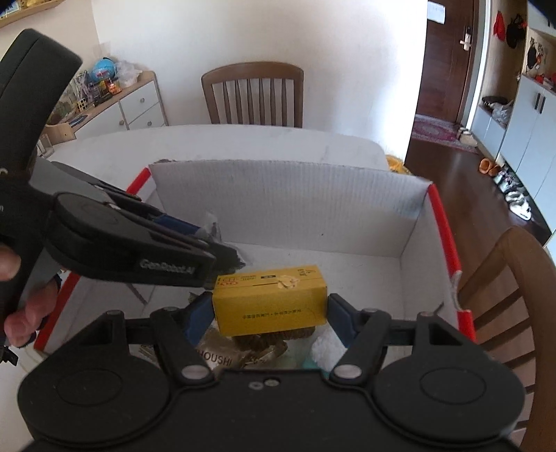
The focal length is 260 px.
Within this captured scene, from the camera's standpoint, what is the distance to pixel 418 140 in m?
2.01

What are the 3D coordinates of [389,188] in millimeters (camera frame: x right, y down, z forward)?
(103, -43, 210)

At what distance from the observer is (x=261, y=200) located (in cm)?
25.3

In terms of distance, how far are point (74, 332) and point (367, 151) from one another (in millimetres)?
493

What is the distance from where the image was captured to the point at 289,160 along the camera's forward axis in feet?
1.38

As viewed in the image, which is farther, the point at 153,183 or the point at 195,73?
the point at 195,73

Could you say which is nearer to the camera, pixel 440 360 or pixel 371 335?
pixel 440 360

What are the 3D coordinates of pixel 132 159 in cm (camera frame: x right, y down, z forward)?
(-30.6, -17.1, 48.8)

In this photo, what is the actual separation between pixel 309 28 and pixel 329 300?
1146 mm

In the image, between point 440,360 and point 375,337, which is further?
point 375,337

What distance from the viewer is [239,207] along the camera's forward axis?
0.26m

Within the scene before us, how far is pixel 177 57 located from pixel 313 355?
4.499 ft

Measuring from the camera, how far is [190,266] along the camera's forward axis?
0.383 ft

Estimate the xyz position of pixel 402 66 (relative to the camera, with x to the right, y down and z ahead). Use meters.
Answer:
(0.562, -0.742, 0.838)

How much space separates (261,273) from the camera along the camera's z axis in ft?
0.49

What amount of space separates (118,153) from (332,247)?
1.773 ft

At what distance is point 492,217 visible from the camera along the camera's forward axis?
1.33m

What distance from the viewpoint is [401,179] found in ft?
0.66

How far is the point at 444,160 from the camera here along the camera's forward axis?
1792mm

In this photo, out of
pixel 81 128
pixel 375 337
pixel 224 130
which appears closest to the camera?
pixel 375 337

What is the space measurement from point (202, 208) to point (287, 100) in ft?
3.16

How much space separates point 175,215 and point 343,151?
12.05 inches

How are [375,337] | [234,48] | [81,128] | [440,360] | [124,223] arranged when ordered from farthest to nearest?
1. [234,48]
2. [81,128]
3. [124,223]
4. [375,337]
5. [440,360]
